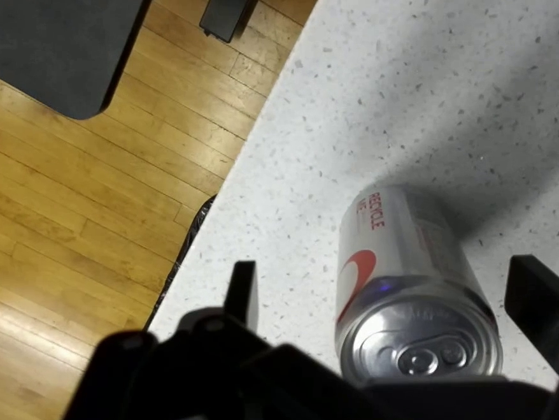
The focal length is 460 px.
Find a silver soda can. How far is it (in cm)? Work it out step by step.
Location: (416, 325)
Endpoints: (337, 288), (474, 277)
Size in the image = √((474 − 337)² + (288 − 277)²) = 137 px
True size ≈ 5.0 cm
Depth = focal length × true size ÷ size in the image = 460 × 5.0 ÷ 137 = 16.8 cm
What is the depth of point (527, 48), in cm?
21.0
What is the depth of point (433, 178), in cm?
23.9
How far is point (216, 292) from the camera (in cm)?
28.0
